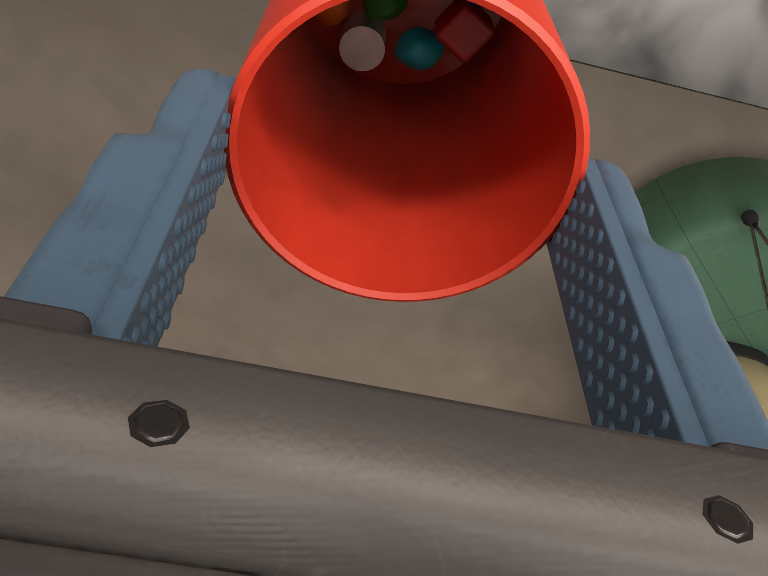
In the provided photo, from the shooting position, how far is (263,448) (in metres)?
0.060

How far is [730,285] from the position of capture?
1.460 metres

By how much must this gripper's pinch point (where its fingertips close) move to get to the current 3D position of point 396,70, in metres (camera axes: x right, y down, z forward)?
(0.001, -0.047, 0.095)

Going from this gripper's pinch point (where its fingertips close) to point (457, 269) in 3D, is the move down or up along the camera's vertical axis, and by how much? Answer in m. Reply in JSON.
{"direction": "down", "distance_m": 0.022}

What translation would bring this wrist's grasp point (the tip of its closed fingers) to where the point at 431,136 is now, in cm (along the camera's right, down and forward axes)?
(1.1, -1.8, 6.6)

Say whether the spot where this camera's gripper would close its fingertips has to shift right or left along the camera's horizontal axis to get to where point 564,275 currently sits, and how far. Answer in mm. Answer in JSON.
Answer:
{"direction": "right", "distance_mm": 32}

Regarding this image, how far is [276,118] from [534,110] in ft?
0.205

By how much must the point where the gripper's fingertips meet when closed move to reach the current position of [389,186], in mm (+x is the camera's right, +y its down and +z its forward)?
(-2, -1, 46)

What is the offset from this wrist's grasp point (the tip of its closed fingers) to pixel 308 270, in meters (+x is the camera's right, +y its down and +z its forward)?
(-0.020, 0.022, 0.008)

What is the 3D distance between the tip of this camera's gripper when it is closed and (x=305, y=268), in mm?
31

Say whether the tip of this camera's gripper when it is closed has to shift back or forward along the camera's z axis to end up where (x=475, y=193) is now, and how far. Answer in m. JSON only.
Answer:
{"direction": "forward", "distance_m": 0.034}

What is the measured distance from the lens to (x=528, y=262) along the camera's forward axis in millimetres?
1710

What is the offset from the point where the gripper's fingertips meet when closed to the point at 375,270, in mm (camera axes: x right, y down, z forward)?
(-5, 22, 17)

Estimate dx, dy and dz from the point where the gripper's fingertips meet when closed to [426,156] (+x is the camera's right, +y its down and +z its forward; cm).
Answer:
(0.9, -1.1, 5.8)

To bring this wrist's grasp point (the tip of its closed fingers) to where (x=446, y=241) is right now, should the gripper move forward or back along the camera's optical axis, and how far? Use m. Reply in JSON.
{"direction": "forward", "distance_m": 0.024}

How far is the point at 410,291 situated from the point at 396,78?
0.111m

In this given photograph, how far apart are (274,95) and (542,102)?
0.065 m

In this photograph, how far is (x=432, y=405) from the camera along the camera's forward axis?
68 mm

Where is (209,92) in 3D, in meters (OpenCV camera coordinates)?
(-0.031, -0.035, 0.132)

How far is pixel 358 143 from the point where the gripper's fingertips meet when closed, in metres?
0.063
